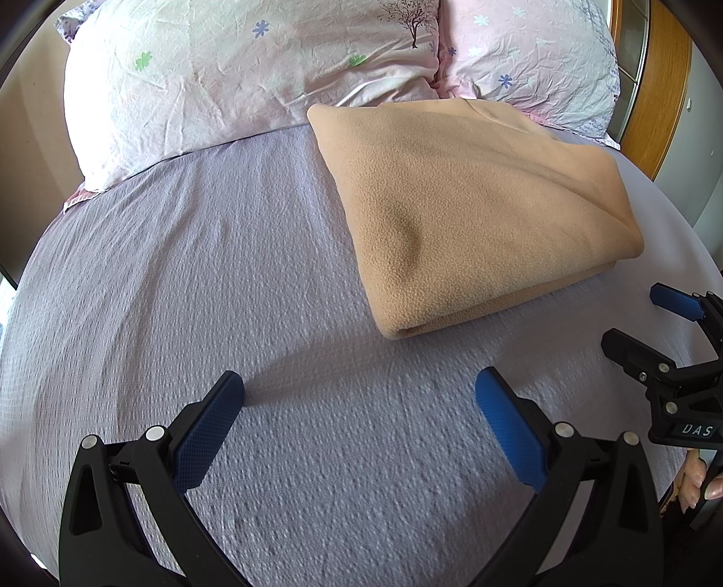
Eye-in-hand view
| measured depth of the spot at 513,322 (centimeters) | 13.4 |
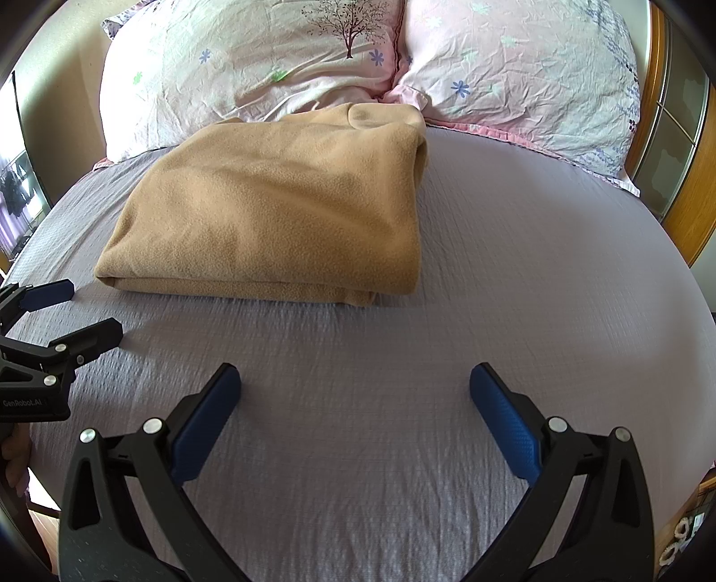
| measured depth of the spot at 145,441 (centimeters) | 5.5 |
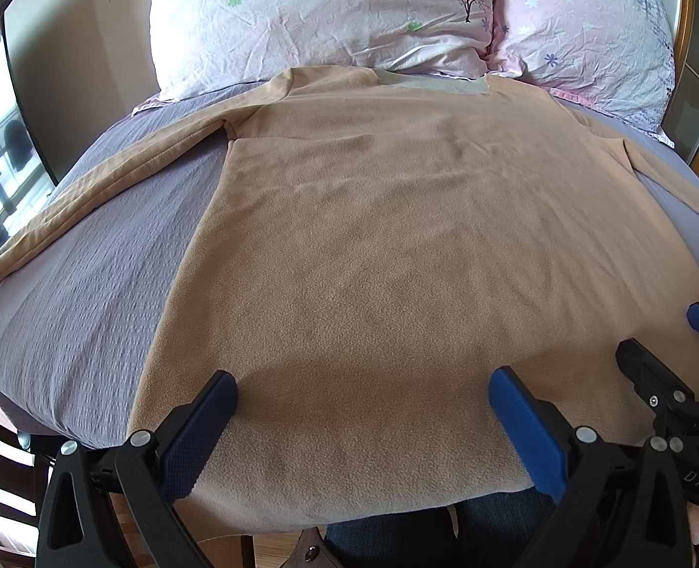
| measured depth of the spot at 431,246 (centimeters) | 15.5 |
